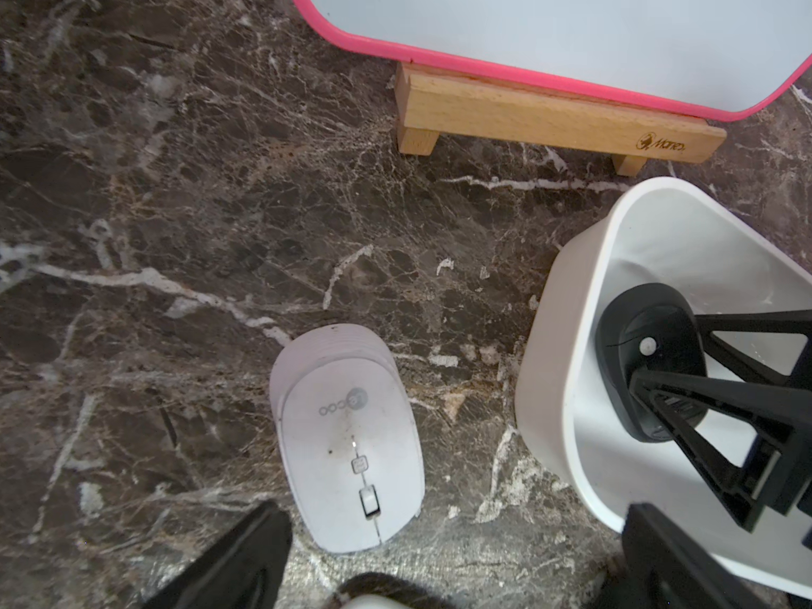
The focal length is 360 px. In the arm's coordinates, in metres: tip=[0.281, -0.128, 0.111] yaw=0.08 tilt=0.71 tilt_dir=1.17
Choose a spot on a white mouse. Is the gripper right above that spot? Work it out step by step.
White mouse: at (348, 443)
Spot straight below the gripper: (398, 461)
Offset right in the picture ≈ -0.022 m
Offset up in the picture ≈ 0.010 m
Picture right, in the arm's axes = (cos(yaw), sin(yaw)) = (cos(0.08), sin(0.08)) = (0.997, 0.080)
Picture up, in the arm's axes = (-sin(yaw), cos(yaw)) = (-0.080, 0.997)
Move = offset right × picture right + offset up × picture up = -0.022 × (0.997, 0.080) + 0.010 × (-0.080, 0.997) = (-0.023, 0.008) m
New position = tip + move = (0.281, -0.128) + (-0.023, 0.008) = (0.258, -0.120) m
Distance to move = √((-0.023)² + 0.008²) = 0.024 m
Lined up (within 0.02 m)? 0.024 ≥ 0.02, so no
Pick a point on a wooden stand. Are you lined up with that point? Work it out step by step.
Wooden stand: at (553, 120)
Spot straight below the gripper: (398, 461)
Offset right in the picture ≈ 0.063 m
Offset up in the picture ≈ 0.149 m
Picture right, in the arm's axes = (cos(yaw), sin(yaw)) = (cos(0.08), sin(0.08)) = (0.997, 0.080)
Picture up, in the arm's axes = (-sin(yaw), cos(yaw)) = (-0.080, 0.997)
Move = offset right × picture right + offset up × picture up = 0.063 × (0.997, 0.080) + 0.149 × (-0.080, 0.997) = (0.051, 0.154) m
New position = tip + move = (0.281, -0.128) + (0.051, 0.154) = (0.332, 0.026) m
Distance to move = √(0.051² + 0.154²) = 0.162 m
Lined up (within 0.02 m)? 0.162 ≥ 0.02, so no
